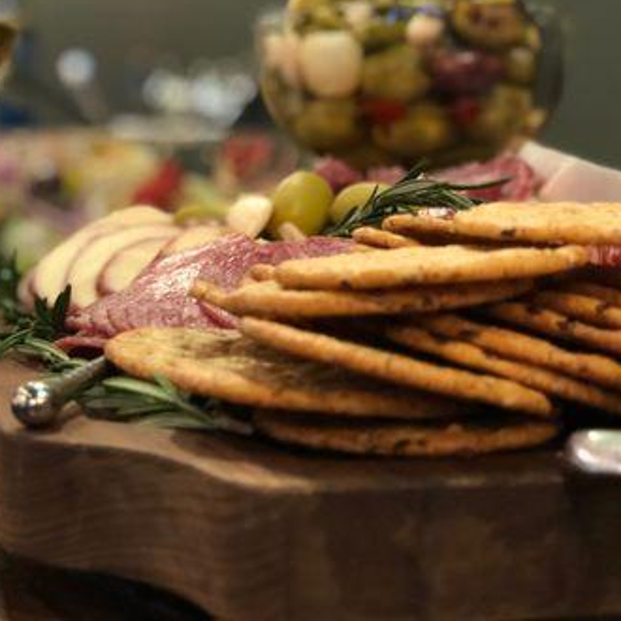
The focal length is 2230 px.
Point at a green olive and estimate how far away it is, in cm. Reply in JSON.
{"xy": [416, 132], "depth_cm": 65.4}
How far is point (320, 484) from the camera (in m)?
0.430
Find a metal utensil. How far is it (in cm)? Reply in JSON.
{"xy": [55, 392], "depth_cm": 46.1}
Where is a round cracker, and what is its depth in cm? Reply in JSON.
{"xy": [260, 377], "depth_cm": 45.4}
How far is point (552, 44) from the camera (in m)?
0.681
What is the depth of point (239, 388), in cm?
44.4
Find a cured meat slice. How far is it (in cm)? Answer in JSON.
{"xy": [177, 281], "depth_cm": 53.4}
